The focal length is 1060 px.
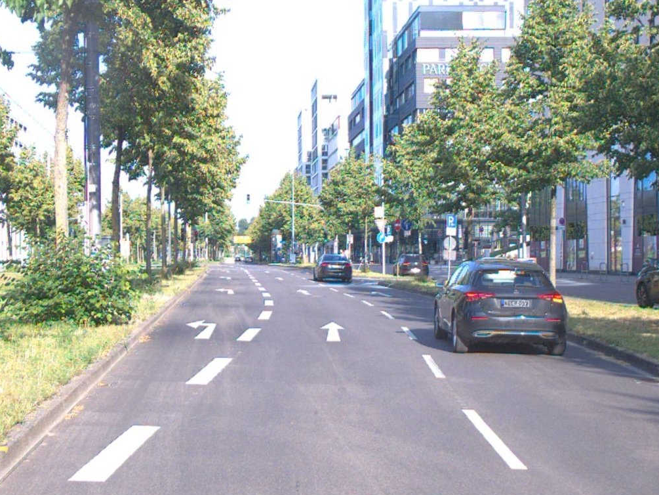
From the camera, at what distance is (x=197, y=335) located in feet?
62.6

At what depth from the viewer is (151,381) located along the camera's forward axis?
41.7 feet

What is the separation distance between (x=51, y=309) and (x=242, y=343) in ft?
11.2

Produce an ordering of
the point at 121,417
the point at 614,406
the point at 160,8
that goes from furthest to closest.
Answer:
the point at 160,8 > the point at 614,406 > the point at 121,417

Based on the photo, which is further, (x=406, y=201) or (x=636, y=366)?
(x=406, y=201)

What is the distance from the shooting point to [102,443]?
853 centimetres

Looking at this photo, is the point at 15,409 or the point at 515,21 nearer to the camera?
the point at 15,409

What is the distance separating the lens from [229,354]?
1605cm

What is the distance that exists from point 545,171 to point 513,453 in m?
20.5

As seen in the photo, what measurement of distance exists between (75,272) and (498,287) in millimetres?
7102

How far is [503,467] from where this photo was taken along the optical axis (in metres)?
8.10

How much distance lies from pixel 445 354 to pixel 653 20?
796 centimetres

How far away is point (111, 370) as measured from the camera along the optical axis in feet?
44.2

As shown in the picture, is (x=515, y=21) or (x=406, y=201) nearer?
(x=515, y=21)

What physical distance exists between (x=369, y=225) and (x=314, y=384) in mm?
66804

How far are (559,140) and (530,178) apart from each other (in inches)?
53.2

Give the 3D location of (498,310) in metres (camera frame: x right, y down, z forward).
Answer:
(2.56, 0.91, 16.27)

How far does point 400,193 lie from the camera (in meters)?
49.5

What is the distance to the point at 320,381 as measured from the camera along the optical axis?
1319 cm

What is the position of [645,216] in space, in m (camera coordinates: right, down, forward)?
(16.66, -1.58, 57.08)

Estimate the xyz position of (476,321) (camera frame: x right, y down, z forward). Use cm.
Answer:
(220, 105, 1603)

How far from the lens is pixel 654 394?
12760mm

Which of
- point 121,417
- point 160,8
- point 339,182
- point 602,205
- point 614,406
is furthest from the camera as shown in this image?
point 339,182
